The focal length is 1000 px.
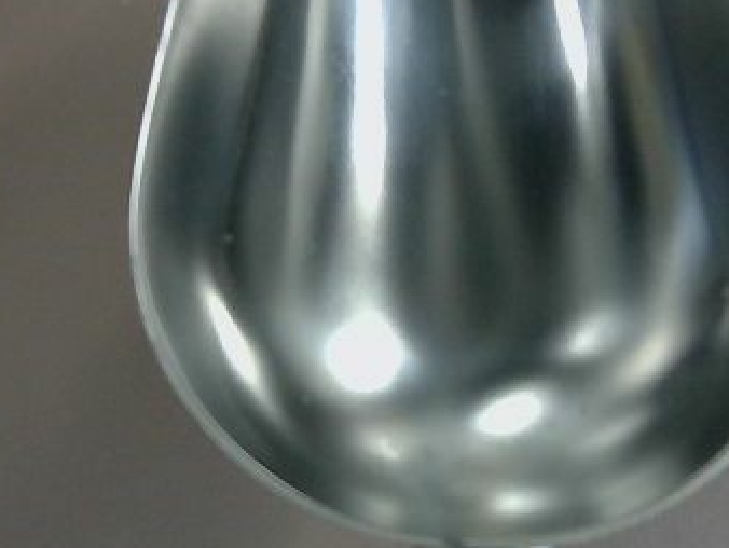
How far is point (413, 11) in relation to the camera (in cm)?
14.4

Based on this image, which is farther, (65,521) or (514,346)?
(65,521)

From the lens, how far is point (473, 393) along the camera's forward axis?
13.0 centimetres

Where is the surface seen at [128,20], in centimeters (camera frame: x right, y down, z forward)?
(-5.9, -6.3, 25.6)

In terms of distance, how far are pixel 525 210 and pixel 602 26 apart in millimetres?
29

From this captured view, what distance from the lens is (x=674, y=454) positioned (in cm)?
12.5

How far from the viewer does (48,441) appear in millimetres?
239

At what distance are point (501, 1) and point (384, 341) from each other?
0.051 m

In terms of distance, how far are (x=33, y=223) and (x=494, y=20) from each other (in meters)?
0.144

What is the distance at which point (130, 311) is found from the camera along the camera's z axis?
0.246 metres

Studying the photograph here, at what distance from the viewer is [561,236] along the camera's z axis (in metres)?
0.136

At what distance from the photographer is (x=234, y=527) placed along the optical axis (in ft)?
0.795

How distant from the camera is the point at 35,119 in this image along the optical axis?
249mm

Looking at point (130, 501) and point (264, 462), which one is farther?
point (130, 501)

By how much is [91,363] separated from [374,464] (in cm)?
13.4

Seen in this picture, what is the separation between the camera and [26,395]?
240mm

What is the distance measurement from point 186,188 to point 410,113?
0.033 metres

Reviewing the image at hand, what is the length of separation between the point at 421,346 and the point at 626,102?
4.6cm

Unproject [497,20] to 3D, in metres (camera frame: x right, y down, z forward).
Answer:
(0.019, -0.036, 0.143)

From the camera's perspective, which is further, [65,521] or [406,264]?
[65,521]

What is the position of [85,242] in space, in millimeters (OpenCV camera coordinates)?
(-68, -7, 247)
